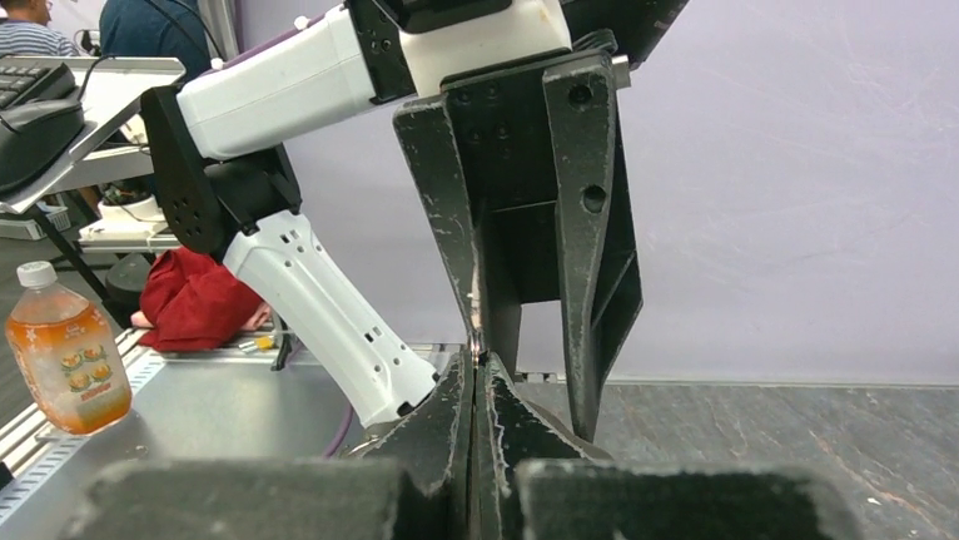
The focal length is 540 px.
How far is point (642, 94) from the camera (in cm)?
61.2
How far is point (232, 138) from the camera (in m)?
0.374
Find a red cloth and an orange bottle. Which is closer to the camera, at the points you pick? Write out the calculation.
Red cloth: pixel (198, 306), depth ~ 79.4 cm
Orange bottle: pixel (58, 332), depth ~ 56.8 cm
Depths: 56.8 < 79.4
Answer: orange bottle
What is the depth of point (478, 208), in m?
0.201
